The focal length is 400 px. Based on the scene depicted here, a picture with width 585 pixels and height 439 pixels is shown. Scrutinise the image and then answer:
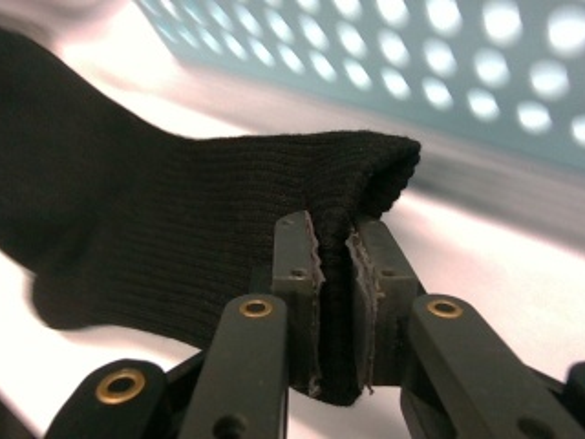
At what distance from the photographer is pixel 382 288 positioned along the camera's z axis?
72mm

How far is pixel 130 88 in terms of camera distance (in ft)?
0.697

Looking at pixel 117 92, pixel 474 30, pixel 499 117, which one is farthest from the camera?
pixel 117 92

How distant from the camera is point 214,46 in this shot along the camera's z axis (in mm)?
181

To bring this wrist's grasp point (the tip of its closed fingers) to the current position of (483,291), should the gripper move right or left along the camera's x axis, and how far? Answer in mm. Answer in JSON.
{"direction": "right", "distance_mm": 49}

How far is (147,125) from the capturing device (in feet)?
0.558

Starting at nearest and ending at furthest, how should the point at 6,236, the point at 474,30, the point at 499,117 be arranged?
the point at 474,30 → the point at 499,117 → the point at 6,236

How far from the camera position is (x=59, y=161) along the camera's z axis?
0.173 meters

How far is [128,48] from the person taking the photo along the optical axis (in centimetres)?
23.0

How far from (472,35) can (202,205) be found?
0.096 metres

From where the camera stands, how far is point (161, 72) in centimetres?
21.2

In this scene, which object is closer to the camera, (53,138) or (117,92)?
(53,138)

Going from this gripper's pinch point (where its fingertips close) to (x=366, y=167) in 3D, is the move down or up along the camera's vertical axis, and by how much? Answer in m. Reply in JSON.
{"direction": "up", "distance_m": 0.019}

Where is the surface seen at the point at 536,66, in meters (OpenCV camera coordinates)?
(0.065, -0.040, 0.104)

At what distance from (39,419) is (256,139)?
0.123 meters

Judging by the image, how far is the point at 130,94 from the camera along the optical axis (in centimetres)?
21.0

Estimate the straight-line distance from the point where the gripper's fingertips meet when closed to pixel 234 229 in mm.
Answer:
28

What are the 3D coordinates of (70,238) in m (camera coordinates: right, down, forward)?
(-0.087, 0.007, 0.154)

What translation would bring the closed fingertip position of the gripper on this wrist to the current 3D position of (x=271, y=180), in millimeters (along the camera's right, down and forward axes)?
(-15, -19, 10)

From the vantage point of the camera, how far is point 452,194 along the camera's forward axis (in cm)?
13.8

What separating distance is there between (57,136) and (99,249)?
70mm

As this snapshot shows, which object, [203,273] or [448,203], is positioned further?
[448,203]

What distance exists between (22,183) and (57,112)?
0.120ft

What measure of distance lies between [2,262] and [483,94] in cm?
20.5

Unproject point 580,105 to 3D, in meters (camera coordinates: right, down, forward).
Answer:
(0.078, -0.031, 0.107)

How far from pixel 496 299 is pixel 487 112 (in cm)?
5.9

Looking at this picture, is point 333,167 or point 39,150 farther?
point 39,150
